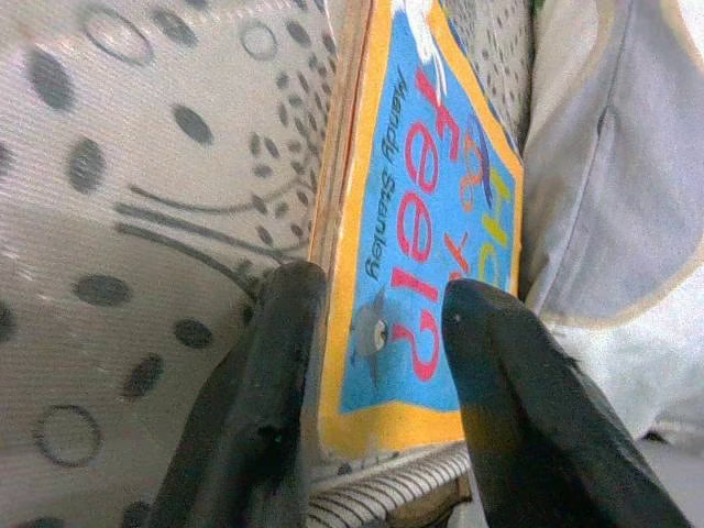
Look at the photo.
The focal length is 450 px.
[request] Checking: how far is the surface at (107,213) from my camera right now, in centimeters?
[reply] Estimated at 8cm.
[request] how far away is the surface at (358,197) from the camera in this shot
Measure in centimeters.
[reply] Around 12cm.
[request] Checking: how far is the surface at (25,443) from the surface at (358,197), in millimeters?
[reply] Looks like 84mm.
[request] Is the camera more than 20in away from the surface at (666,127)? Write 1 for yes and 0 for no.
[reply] 0
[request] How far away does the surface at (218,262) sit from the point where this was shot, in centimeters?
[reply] Around 9cm.
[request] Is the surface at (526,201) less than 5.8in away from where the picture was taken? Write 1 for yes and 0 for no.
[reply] 0
